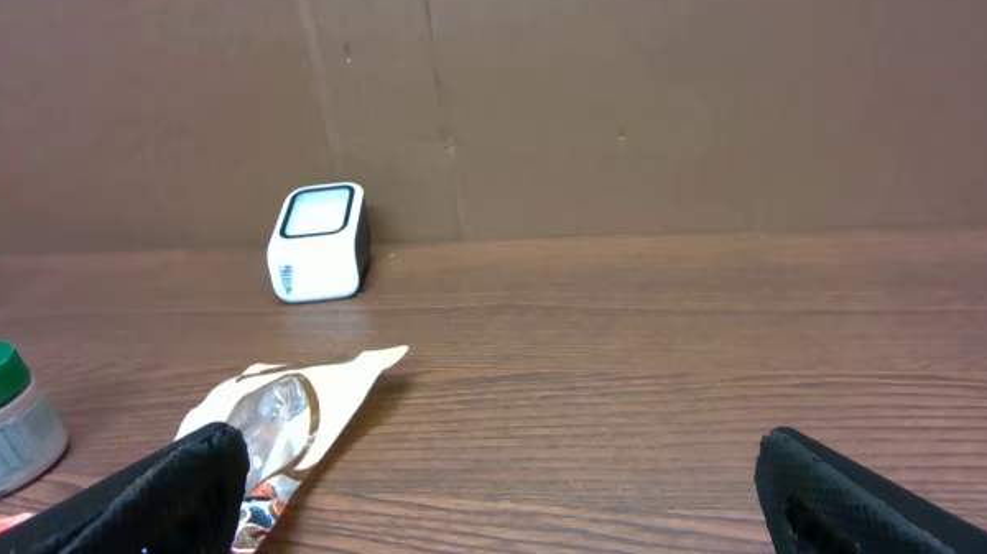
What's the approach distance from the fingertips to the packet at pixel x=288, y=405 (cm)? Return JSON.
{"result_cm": 19.4}

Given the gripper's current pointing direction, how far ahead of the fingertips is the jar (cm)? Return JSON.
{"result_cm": 18.8}

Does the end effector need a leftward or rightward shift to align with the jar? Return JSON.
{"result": "left"}

